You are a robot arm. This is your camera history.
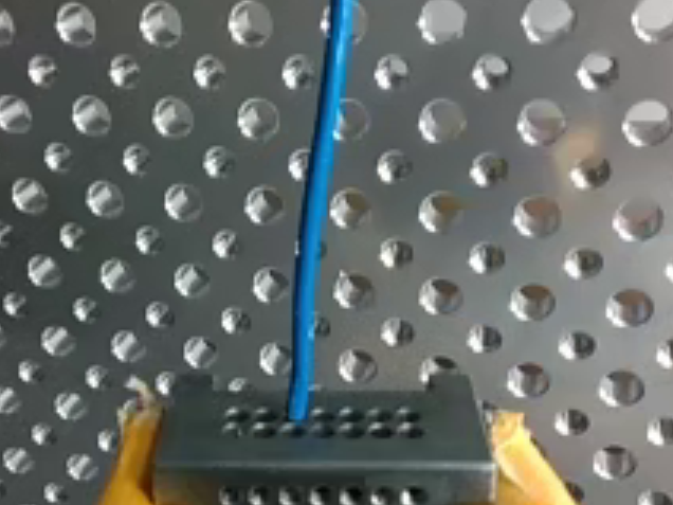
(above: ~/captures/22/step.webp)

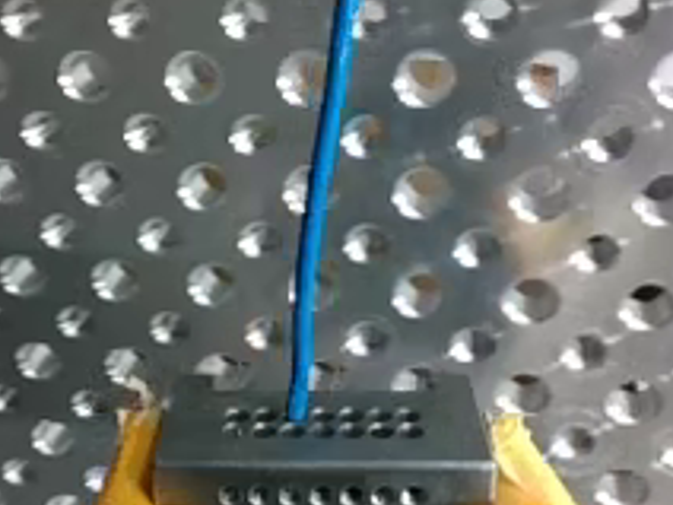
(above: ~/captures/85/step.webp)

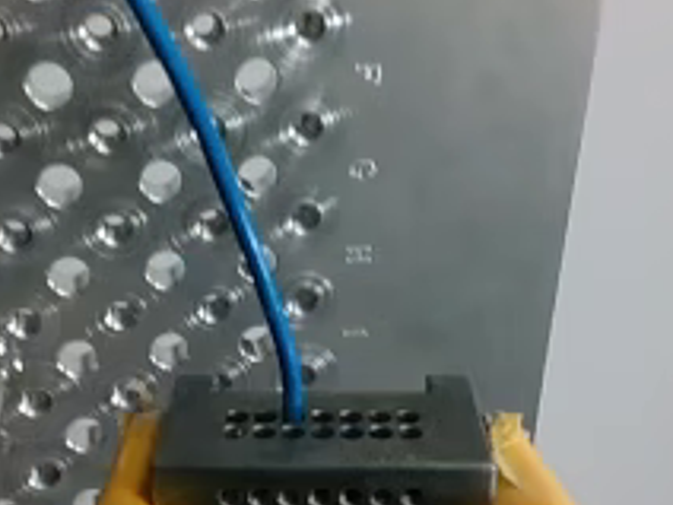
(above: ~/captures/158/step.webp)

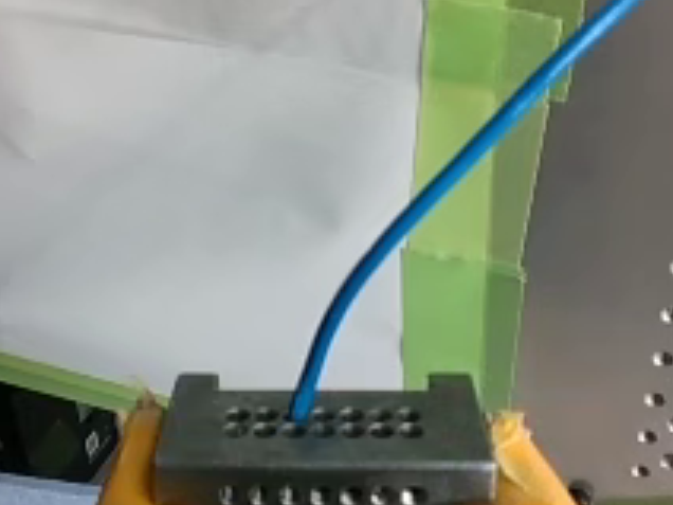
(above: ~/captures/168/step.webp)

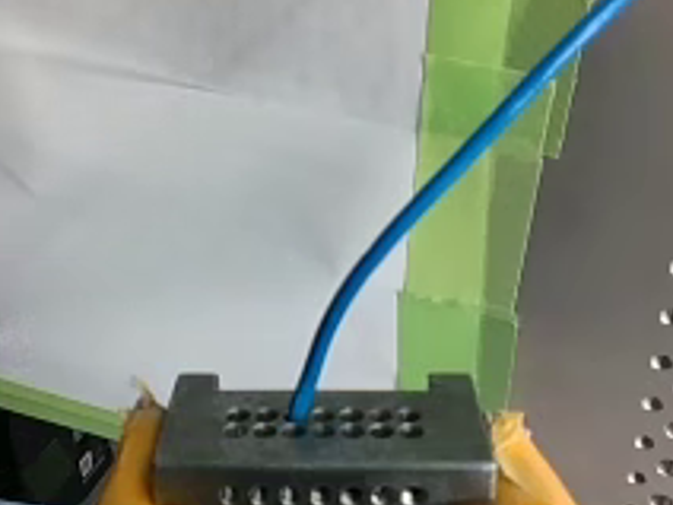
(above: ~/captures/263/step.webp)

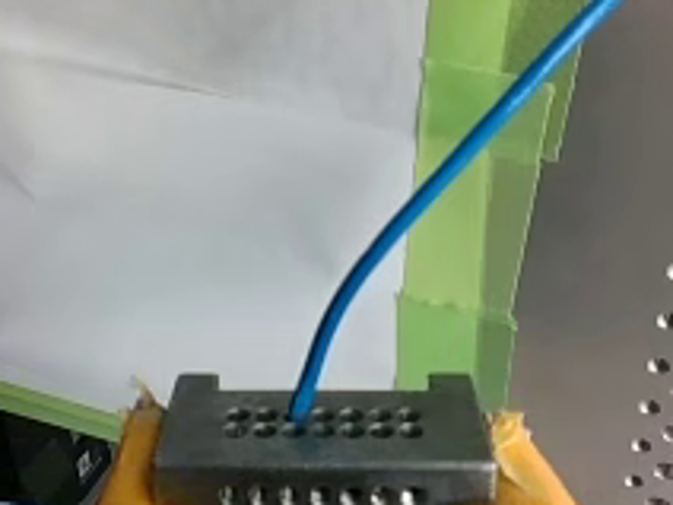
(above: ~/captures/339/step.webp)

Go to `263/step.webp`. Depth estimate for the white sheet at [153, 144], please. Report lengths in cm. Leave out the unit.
35.8
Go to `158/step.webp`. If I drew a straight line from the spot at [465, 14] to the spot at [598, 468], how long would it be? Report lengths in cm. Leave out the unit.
106.0
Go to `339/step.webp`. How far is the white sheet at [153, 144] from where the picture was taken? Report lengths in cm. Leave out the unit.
35.7
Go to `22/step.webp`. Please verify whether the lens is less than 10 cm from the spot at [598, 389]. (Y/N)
N
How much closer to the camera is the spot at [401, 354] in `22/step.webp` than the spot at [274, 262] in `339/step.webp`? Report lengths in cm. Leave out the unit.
13.8
